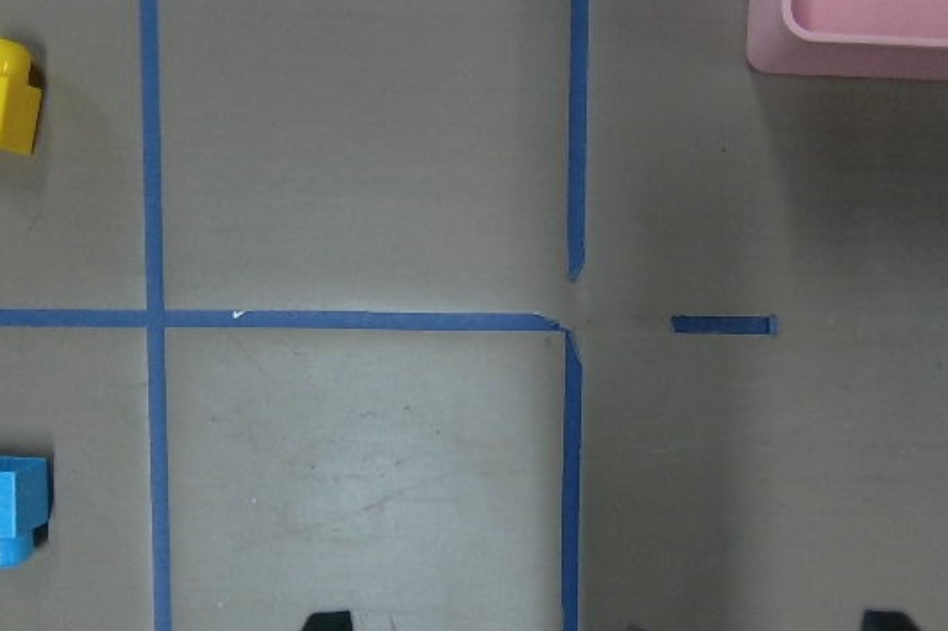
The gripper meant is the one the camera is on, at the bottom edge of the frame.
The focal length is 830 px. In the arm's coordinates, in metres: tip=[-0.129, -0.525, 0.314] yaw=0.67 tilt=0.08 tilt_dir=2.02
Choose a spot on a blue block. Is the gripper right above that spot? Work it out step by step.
Blue block: pixel (8, 510)
Going straight down, the gripper lands at: (565, 406)
Error right in the image: about -0.308 m
Error up in the image: about -0.047 m
Image right, in the arm's axes = (cos(yaw), sin(yaw)) = (cos(0.67), sin(0.67)) = (0.784, 0.621)
Image up, in the arm's axes = (-sin(yaw), cos(yaw)) = (-0.621, 0.784)
Move = error right * image right + error up * image up = -0.308 * (0.784, 0.621) + (-0.047) * (-0.621, 0.784) = (-0.212, -0.228) m
Goal = tip + move = (-0.129, -0.525) + (-0.212, -0.228) = (-0.341, -0.753) m
Distance to move = sqrt((-0.212)^2 + (-0.228)^2) = 0.311 m
Lined up (within 0.02 m)? 0.311 >= 0.02, so no
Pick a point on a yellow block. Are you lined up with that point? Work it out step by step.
Yellow block: pixel (4, 90)
Going straight down, the gripper lands at: (565, 406)
Error right in the image: about -0.293 m
Error up in the image: about 0.179 m
Image right, in the arm's axes = (cos(yaw), sin(yaw)) = (cos(0.67), sin(0.67)) = (0.784, 0.621)
Image up, in the arm's axes = (-sin(yaw), cos(yaw)) = (-0.621, 0.784)
Move = error right * image right + error up * image up = -0.293 * (0.784, 0.621) + 0.179 * (-0.621, 0.784) = (-0.341, -0.042) m
Goal = tip + move = (-0.129, -0.525) + (-0.341, -0.042) = (-0.470, -0.567) m
Distance to move = sqrt((-0.341)^2 + (-0.042)^2) = 0.344 m
Lined up (within 0.02 m)? 0.344 >= 0.02, so no
